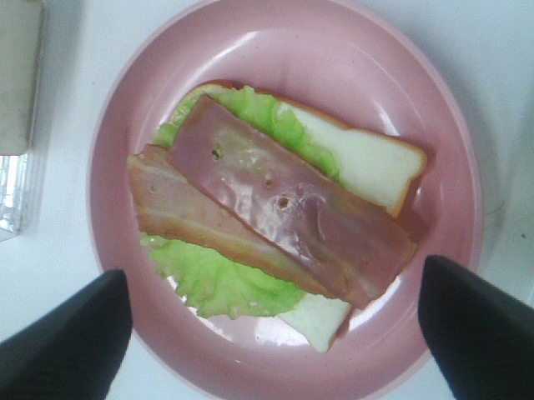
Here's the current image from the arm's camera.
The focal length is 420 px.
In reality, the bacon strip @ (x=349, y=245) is 4.1cm wide.
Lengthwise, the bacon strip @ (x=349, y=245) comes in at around 12.2cm.
